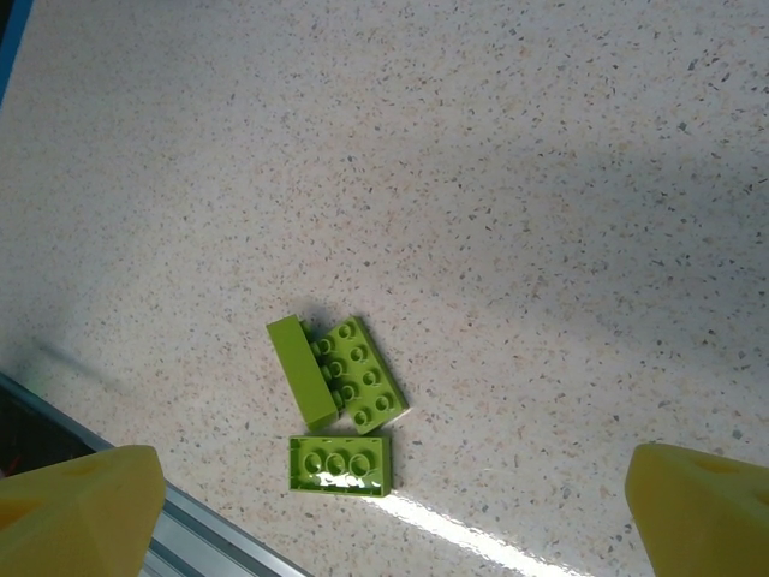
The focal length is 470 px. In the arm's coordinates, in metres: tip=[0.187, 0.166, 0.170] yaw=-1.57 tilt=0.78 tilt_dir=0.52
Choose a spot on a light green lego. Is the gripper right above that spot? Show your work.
Light green lego: at (334, 465)
Where the gripper would land: (535, 420)
Error right in the picture ≈ -0.114 m
Error up in the picture ≈ -0.028 m
Picture right, in the arm's axes = (cos(yaw), sin(yaw)) = (cos(-1.57), sin(-1.57)) = (0.001, -1.000)
Picture up, in the arm's axes = (-sin(yaw), cos(yaw)) = (1.000, 0.001)
Move = error right × picture right + error up × picture up = -0.114 × (0.001, -1.000) + (-0.028) × (1.000, 0.001) = (-0.028, 0.114) m
Goal = tip + move = (0.187, 0.166) + (-0.028, 0.114) = (0.159, 0.280) m
Distance to move = √((-0.028)² + 0.114²) = 0.117 m
Lined up (within 0.02 m)? 0.117 ≥ 0.02, so no
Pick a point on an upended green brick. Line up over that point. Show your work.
Upended green brick: at (319, 409)
Where the gripper would land: (535, 420)
Error right in the picture ≈ -0.110 m
Error up in the picture ≈ 0.005 m
Picture right, in the arm's axes = (cos(yaw), sin(yaw)) = (cos(-1.57), sin(-1.57)) = (0.001, -1.000)
Picture up, in the arm's axes = (-sin(yaw), cos(yaw)) = (1.000, 0.001)
Move = error right × picture right + error up × picture up = -0.110 × (0.001, -1.000) + 0.005 × (1.000, 0.001) = (0.005, 0.110) m
Goal = tip + move = (0.187, 0.166) + (0.005, 0.110) = (0.192, 0.276) m
Distance to move = √(0.005² + 0.110²) = 0.110 m
Lined up already (within 0.02 m)? 0.110 ≥ 0.02, so no
